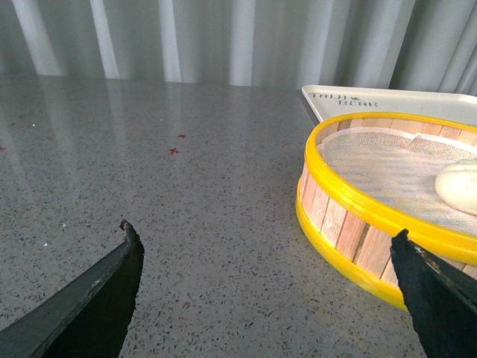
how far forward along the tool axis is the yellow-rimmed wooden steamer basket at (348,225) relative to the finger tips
About 0.088 m.
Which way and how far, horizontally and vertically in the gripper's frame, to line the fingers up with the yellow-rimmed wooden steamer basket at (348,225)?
0.068 m to the right; 0.064 m down.
